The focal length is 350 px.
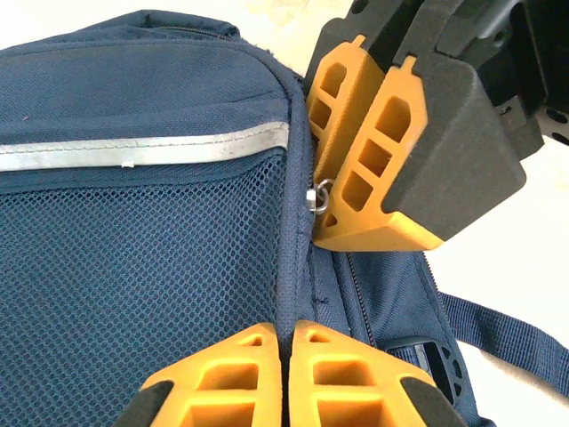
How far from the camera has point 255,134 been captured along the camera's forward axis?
12.5cm

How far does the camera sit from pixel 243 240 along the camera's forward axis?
0.400 ft

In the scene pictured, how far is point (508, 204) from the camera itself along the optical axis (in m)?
0.24

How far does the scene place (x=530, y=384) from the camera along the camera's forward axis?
19.1 cm

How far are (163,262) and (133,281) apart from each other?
12mm

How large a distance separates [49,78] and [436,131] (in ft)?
0.55

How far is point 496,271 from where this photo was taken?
0.22m

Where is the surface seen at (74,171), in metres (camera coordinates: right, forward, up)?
(-0.085, 0.142, 0.017)

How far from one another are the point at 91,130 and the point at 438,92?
12.7 cm

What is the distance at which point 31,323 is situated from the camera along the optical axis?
0.402 feet

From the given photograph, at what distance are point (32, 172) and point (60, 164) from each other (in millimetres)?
14

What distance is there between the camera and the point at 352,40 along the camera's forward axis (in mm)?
109

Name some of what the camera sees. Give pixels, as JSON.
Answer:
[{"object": "mesh pocket", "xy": [134, 285]}]

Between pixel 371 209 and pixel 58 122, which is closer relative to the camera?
pixel 371 209

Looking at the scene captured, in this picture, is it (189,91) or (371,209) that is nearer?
(371,209)

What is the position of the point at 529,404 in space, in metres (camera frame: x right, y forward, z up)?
(0.135, 0.188, -0.104)

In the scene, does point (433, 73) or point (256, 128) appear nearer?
point (433, 73)

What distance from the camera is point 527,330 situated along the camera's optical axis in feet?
0.62
